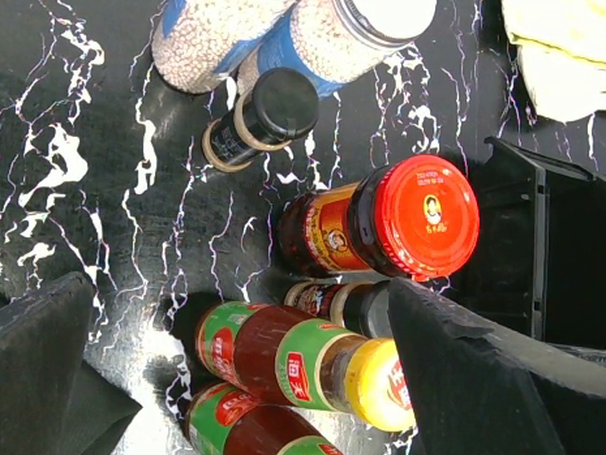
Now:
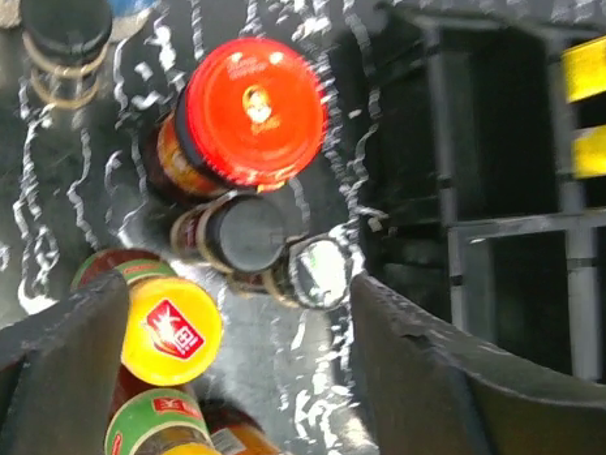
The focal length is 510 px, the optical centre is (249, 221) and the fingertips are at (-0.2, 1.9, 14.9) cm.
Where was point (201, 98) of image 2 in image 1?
[393, 195]
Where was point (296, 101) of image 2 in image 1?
[459, 214]
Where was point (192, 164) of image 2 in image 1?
[353, 245]
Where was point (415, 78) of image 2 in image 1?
[511, 208]
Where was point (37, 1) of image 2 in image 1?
[269, 90]
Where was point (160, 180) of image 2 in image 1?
[292, 249]
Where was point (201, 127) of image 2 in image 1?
[388, 217]
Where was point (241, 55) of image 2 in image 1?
[427, 168]
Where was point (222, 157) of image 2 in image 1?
[398, 246]
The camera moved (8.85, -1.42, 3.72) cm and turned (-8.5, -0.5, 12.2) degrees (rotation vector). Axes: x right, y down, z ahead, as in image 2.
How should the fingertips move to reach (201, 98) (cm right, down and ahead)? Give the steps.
Same point in image 1: (393, 195)
Lens distortion: small
With the camera's turn undone = (393, 195) rotated by (8.5, 0.5, -12.2) degrees = (384, 87)
Shift in x = 384 − 201 = 183 px
Pixels from centre = 384 − 249 = 135 px
Depth = (focal length × move right − pixels from centre × move ahead) / shift = (510 × 8.85 − 135 × 3.72) / 183 = (4513.5 − 502.2) / 183 = 4011.3 / 183 = 21.9 cm
Right of the camera = (x − centre x) × depth / focal length = (201 − 249) × 21.9 / 510 = -2.1 cm
Down from the camera = (y − centre y) × depth / focal length = (98 − 221) × 21.9 / 510 = -5.3 cm
Offset = (right, down, depth) − fingertips = (-2.1, -5.3, 21.9) − (-0.2, 1.9, 14.9) = (-1.9, -7.2, 7.0) cm
Is that point where the fingertips would close? no
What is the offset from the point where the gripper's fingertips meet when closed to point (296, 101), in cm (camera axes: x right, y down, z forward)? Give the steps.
Same point in image 1: (459, 214)
Lens distortion: small
With the camera's turn undone = (459, 214) rotated by (8.5, 0.5, -12.2) degrees = (454, 92)
Shift in x = 454 − 296 = 158 px
Pixels from centre = 454 − 249 = 205 px
Depth = (focal length × move right − pixels from centre × move ahead) / shift = (510 × 8.85 − 205 × 3.72) / 158 = (4513.5 − 762.6) / 158 = 3750.9 / 158 = 23.7 cm
Right of the camera = (x − centre x) × depth / focal length = (296 − 249) × 23.7 / 510 = 2.2 cm
Down from the camera = (y − centre y) × depth / focal length = (101 − 221) × 23.7 / 510 = -5.6 cm
Offset = (right, down, depth) − fingertips = (2.2, -5.6, 23.7) − (-0.2, 1.9, 14.9) = (2.4, -7.5, 8.8) cm
Is that point where the fingertips would close? no
